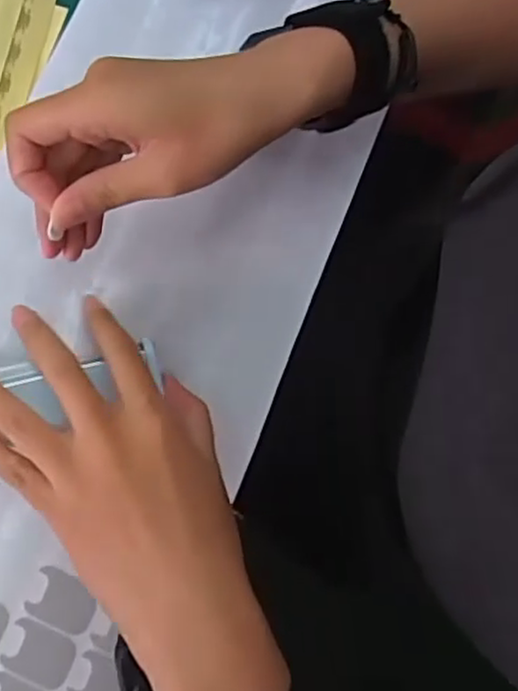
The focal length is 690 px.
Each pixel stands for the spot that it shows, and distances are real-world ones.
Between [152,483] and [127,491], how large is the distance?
0.036 ft

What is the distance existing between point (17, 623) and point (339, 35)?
1.067 ft

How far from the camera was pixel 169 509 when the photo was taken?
0.302 m

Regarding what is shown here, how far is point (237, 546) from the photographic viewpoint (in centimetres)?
31.3

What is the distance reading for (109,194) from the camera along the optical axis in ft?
0.970

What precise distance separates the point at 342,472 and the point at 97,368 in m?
0.287

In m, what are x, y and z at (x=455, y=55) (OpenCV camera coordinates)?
(0.096, -0.147, 0.351)

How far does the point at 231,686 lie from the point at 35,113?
23.9 cm

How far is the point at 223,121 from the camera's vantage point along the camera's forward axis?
0.285 meters

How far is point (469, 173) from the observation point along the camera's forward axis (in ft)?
1.678

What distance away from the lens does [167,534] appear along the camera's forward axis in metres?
0.299

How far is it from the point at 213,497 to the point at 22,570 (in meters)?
0.121

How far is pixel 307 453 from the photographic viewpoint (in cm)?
57.8

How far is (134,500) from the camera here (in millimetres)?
300

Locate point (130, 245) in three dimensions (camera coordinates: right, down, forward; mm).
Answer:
(-76, -60, 393)

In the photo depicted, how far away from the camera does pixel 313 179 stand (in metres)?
0.410

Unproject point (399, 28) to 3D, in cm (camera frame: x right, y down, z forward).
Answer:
(6.3, -14.8, 31.8)
